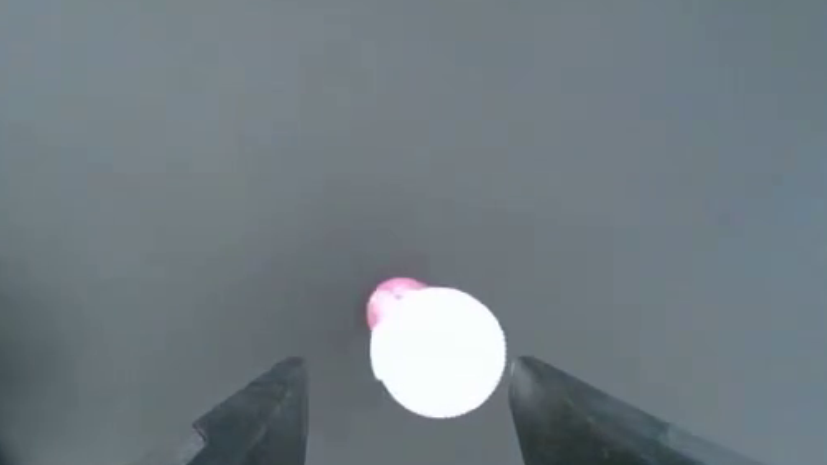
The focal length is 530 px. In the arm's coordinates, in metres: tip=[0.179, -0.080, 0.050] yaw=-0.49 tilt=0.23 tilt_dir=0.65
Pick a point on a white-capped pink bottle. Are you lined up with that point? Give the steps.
White-capped pink bottle: pixel (436, 350)
Where the gripper would land: (403, 381)
Error right in the picture ≈ 0.004 m
Error up in the picture ≈ 0.010 m
Picture right, in the arm's axes = (cos(yaw), sin(yaw)) = (cos(-0.49), sin(-0.49)) = (0.882, -0.471)
Picture up, in the arm's axes = (-sin(yaw), cos(yaw)) = (0.471, 0.882)
Move = error right × picture right + error up × picture up = 0.004 × (0.882, -0.471) + 0.010 × (0.471, 0.882) = (0.008, 0.007) m
Target = tip + move = (0.179, -0.080) + (0.008, 0.007) = (0.187, -0.073) m
Length of the move = √(0.008² + 0.007²) = 0.011 m
Lined up (within 0.02 m)? 0.011 < 0.02, so yes
